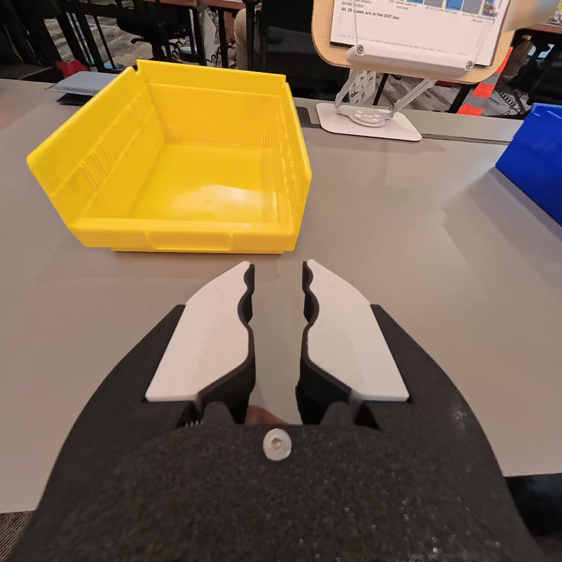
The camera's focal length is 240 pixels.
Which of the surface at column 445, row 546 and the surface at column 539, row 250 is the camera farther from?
the surface at column 539, row 250
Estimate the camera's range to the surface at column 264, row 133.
40.8 cm
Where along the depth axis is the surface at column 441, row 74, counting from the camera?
40.7 cm
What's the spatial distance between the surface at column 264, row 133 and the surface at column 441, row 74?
32.2 cm
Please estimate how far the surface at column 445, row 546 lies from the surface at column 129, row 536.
5.0 cm
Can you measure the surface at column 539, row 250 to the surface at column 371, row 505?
45.7 cm
